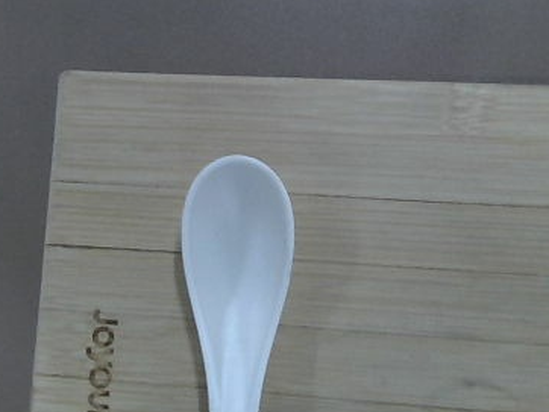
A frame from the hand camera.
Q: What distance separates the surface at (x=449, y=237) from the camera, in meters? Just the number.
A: 0.242
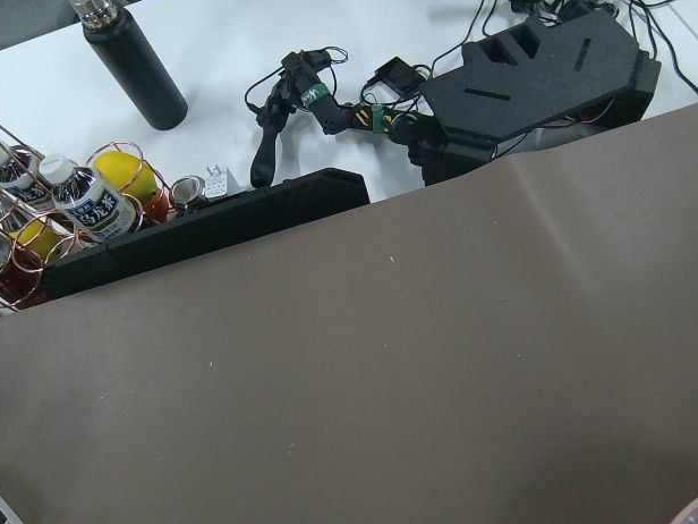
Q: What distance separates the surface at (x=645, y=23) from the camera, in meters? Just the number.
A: 0.776
